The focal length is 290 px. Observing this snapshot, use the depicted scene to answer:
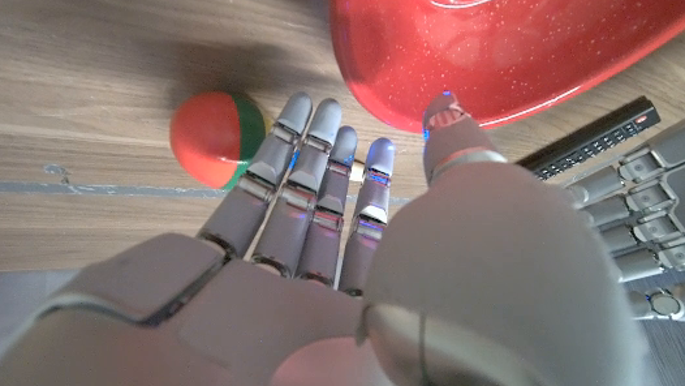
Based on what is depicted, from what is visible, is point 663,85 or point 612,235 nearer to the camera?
point 612,235

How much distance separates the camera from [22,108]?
0.573 ft

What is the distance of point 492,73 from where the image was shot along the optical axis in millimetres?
190

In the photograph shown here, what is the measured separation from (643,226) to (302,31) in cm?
26.8

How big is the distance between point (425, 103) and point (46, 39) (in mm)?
203

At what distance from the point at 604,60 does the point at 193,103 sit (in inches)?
9.02

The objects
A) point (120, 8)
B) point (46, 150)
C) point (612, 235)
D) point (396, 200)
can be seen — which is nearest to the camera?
point (120, 8)

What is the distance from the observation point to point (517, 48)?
18.5cm

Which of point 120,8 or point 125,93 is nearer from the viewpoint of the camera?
point 120,8

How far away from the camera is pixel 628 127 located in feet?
0.97

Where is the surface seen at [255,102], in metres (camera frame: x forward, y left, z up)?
(0.203, 0.060, 0.057)

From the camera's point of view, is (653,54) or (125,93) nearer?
(125,93)

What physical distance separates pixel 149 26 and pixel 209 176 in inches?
2.94

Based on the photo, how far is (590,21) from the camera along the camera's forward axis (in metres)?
0.17

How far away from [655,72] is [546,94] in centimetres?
16.0

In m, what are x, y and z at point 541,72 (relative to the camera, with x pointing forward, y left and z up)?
(0.184, -0.119, 0.066)

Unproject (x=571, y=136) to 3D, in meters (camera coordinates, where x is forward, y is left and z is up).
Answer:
(0.320, -0.241, 0.054)

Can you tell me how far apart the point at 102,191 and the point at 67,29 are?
16.3 centimetres

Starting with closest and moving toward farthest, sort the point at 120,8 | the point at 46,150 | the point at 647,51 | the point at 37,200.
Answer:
the point at 120,8 < the point at 647,51 < the point at 46,150 < the point at 37,200

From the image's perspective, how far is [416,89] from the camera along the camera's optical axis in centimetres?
17.9

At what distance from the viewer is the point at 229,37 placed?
161mm

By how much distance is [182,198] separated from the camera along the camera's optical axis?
11.67 inches

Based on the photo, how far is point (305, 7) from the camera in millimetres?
156
